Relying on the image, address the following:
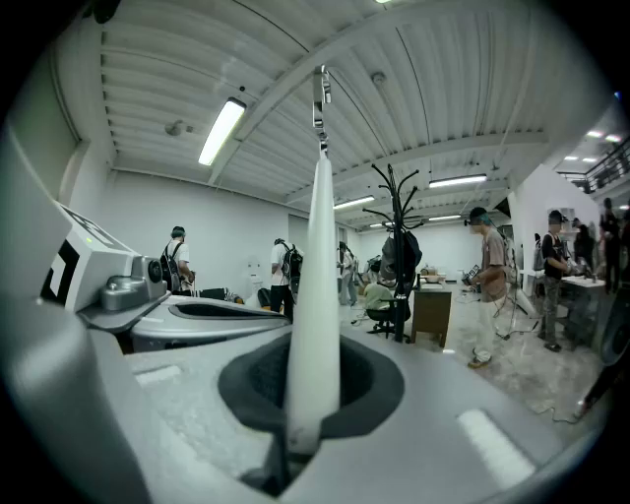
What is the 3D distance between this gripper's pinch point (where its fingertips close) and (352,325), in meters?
2.814

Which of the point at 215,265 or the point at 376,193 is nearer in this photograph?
the point at 215,265

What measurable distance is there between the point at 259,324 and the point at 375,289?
7.537 feet

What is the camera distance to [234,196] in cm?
300.7

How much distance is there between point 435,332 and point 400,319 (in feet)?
4.712

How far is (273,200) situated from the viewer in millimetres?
3561

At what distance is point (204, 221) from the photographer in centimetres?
251.3

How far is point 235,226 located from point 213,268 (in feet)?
3.306

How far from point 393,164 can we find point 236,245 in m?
3.390

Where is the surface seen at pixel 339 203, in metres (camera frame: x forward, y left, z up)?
(3.811, -0.603, 1.315)

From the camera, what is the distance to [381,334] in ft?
6.657

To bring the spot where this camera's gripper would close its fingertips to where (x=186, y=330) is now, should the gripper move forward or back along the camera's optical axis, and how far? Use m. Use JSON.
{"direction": "back", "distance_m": 0.048}

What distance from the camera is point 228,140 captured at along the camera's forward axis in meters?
1.502

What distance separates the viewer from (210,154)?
4.689 feet

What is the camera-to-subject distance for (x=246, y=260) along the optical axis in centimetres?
311.9

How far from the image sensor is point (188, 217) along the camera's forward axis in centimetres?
228.0

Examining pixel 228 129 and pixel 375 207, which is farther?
pixel 375 207

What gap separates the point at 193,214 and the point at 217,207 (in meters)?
0.512

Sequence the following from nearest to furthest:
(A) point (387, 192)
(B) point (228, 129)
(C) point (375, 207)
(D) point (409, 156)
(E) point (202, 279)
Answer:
(B) point (228, 129) < (D) point (409, 156) < (E) point (202, 279) < (A) point (387, 192) < (C) point (375, 207)

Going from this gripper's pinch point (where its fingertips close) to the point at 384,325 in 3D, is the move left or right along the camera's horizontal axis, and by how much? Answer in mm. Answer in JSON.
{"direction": "right", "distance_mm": 1050}

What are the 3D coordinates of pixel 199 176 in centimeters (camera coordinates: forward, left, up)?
(225.4, 226.7, 147.5)

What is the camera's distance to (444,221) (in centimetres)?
414.7

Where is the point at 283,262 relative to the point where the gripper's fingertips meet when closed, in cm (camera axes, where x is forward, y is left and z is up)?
(206.7, 47.5, -9.0)

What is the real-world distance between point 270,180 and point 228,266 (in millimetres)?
2034

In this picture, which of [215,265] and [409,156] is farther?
[215,265]

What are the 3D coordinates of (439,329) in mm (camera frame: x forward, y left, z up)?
(1436, -1556, -969)

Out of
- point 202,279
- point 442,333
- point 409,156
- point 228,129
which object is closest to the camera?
point 228,129
